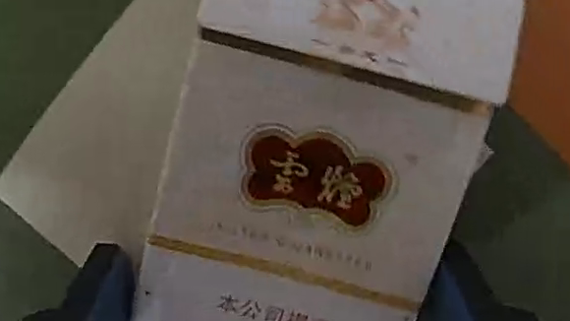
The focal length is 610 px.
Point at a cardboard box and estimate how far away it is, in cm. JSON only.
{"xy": [355, 49], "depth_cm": 9.8}
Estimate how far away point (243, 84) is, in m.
0.101
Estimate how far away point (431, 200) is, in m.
0.102
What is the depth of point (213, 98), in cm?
10.1
